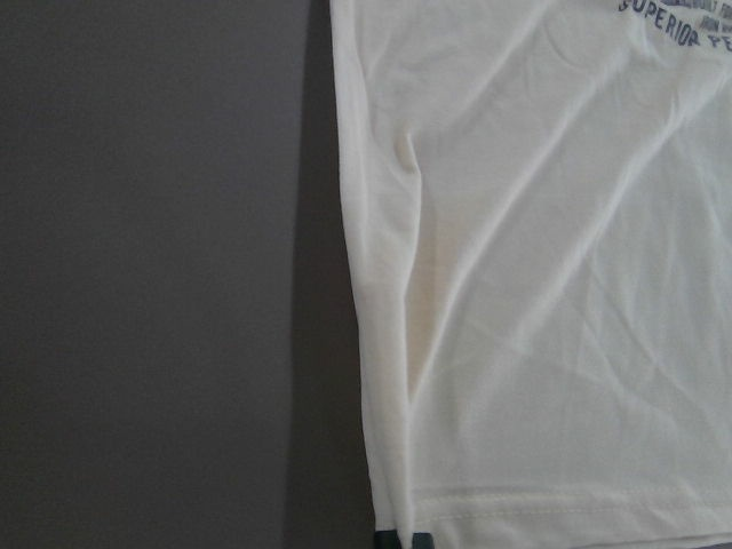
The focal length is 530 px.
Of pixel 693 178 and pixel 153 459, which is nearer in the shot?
pixel 153 459

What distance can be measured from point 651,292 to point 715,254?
43 millimetres

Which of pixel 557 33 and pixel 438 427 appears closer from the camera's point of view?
pixel 438 427

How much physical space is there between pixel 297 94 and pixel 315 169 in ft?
0.096

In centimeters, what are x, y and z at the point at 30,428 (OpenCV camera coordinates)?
(-10.1, 4.5, 15.9)

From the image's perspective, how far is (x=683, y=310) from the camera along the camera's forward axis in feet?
0.777

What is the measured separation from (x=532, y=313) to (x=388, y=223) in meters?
0.070

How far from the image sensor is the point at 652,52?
0.250 meters

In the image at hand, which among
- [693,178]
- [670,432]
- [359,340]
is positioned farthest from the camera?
[693,178]

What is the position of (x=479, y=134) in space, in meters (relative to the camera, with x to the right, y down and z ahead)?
(0.046, -0.058, 0.217)

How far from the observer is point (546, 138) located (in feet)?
0.742

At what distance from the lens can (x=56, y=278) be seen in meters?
0.166

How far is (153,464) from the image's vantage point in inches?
6.58

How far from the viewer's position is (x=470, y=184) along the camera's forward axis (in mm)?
212

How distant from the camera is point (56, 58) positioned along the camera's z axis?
17.4cm

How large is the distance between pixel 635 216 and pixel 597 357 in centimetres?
6.6

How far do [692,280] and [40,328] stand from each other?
26.0 centimetres

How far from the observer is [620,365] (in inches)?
8.81

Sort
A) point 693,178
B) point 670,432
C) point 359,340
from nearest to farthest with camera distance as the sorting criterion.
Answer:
point 359,340
point 670,432
point 693,178

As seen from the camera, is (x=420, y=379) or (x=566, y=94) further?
(x=566, y=94)

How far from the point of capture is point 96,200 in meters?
0.172

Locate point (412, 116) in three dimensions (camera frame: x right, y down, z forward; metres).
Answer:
(0.018, -0.063, 0.209)

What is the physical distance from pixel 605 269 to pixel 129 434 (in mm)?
194
